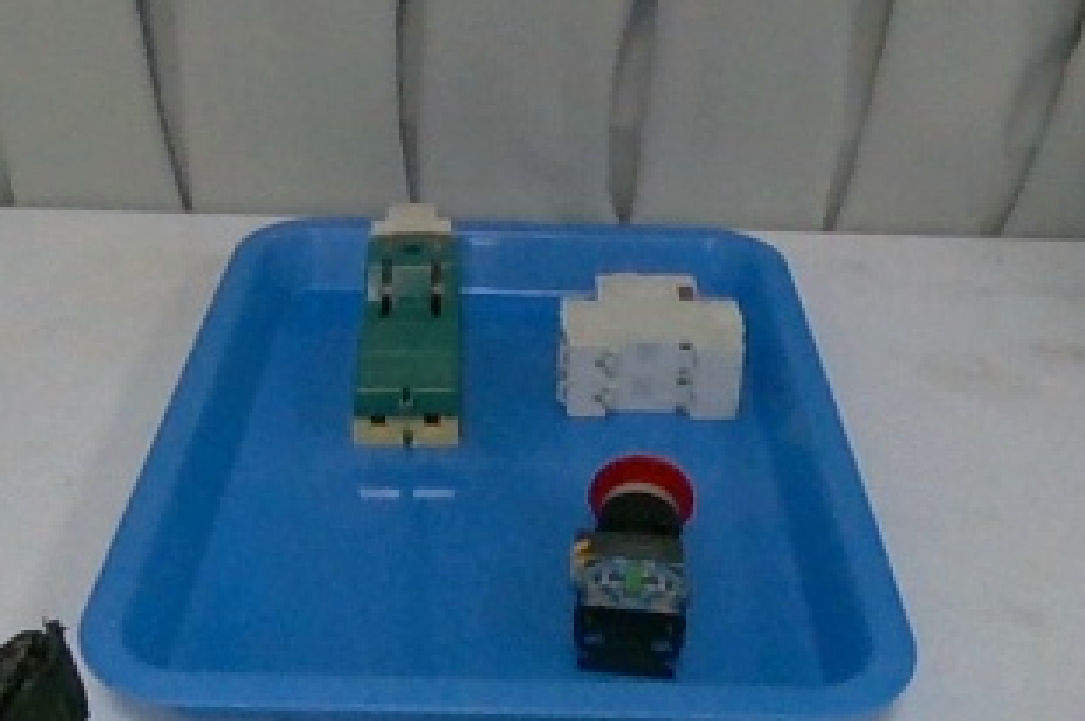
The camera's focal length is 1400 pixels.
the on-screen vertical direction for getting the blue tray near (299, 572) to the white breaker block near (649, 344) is up
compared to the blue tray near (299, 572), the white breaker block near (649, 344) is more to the right in this shot.
